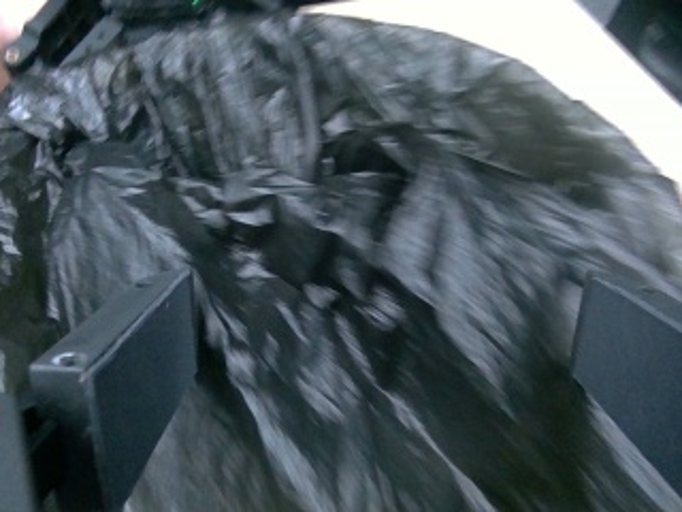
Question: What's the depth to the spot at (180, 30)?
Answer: 22.5 cm

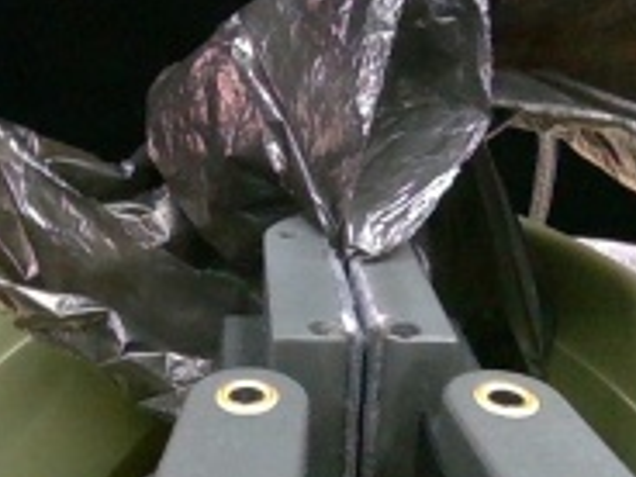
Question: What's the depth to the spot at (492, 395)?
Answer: 7.7 cm

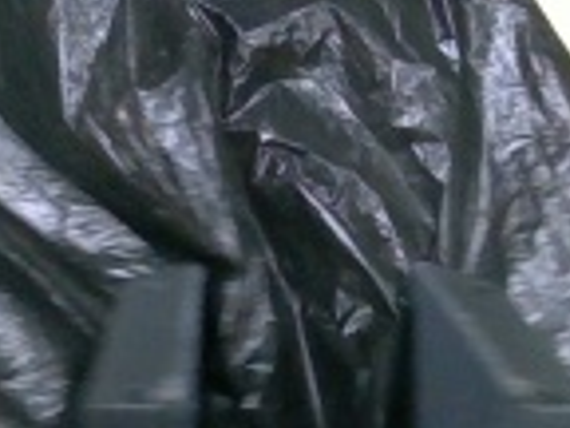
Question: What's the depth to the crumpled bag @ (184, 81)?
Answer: 12.3 cm

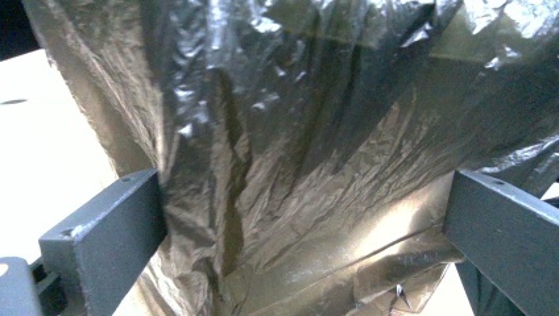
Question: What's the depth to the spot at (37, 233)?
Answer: 21.3 cm

